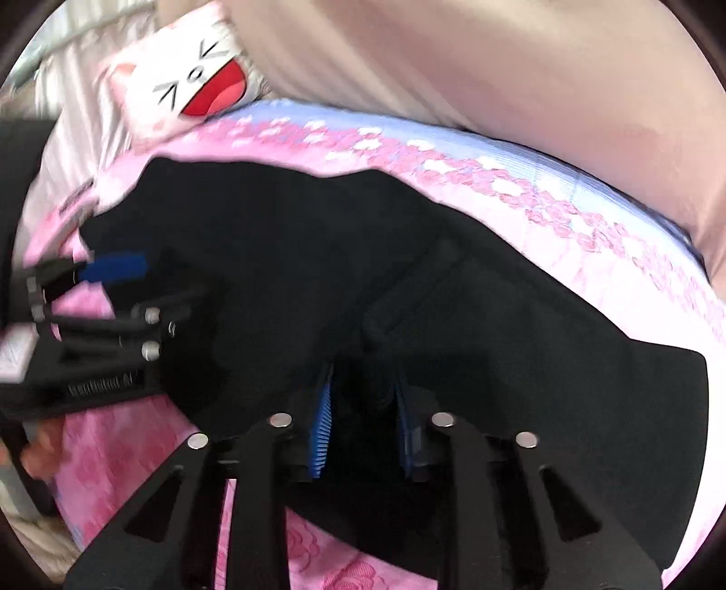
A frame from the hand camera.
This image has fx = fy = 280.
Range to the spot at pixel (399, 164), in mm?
It's roughly 308 mm from the lens.
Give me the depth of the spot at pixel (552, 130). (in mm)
Around 259 mm.
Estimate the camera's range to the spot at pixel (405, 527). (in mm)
89 mm or so.
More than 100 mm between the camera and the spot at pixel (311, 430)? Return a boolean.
False
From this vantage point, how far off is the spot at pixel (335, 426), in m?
Depth: 0.118 m.
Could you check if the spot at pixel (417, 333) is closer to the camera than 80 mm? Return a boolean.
False
